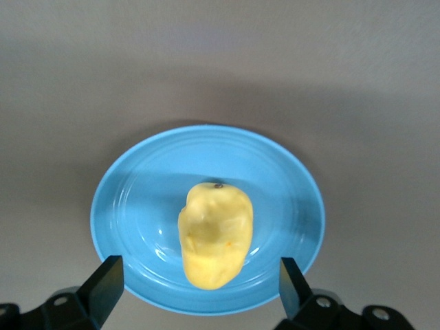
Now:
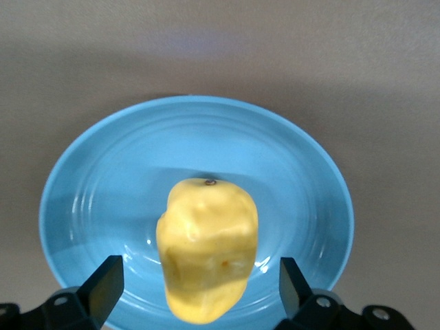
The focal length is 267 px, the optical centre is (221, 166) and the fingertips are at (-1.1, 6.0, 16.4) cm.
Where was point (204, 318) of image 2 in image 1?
[212, 285]
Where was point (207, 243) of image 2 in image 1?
[216, 229]
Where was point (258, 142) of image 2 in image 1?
[253, 156]
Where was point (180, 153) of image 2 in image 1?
[195, 163]
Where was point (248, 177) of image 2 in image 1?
[246, 181]
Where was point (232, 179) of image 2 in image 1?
[234, 183]
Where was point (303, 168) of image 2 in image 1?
[287, 176]
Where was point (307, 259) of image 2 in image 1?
[291, 244]
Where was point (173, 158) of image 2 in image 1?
[190, 167]
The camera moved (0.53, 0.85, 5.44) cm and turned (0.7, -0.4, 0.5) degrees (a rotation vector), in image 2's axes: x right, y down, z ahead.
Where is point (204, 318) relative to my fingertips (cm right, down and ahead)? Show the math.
Same point in image 1: (212, 285)
Lens distortion: small
With the camera's turn undone = (212, 285) rotated by (-0.7, 0.4, -0.5) degrees = (215, 289)
Shift in y = 289 - 318 = -29 px
Pixels from centre = 289 - 166 = 123 px
Depth = (focal length · move down - pixels from centre · move ahead) / shift = (267 · 0.85 - 123 · 5.44) / (-29) = (226.95 - 669.12) / (-29) = -442.17 / (-29) = 15.2 cm
Right of the camera ≈ -1.0 cm
Down from the camera ≈ 8.8 cm
Offset = (right, down, depth) - fingertips = (-1.0, 8.8, 15.2) - (-1.1, 6.0, 16.4) = (0.1, 2.8, -1.2) cm
If I closed now, would that point be between the fingertips? no
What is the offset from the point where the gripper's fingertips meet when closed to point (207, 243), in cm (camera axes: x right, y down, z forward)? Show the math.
Same point in image 1: (216, 229)
Lens distortion: small, but the shift is too small to rely on once the turn is undone
Estimated depth ≈ 13.3 cm
Right of the camera = (x - centre x) · depth / focal length = (207 - 221) · 13.3 / 267 = -0.7 cm
Down from the camera = (y - centre y) · depth / focal length = (243 - 166) · 13.3 / 267 = 3.8 cm
Offset = (right, down, depth) - fingertips = (-0.7, 3.8, 13.3) - (-1.1, 6.0, 16.4) = (0.4, -2.2, -3.1) cm
If I closed now, would that point be between the fingertips? no
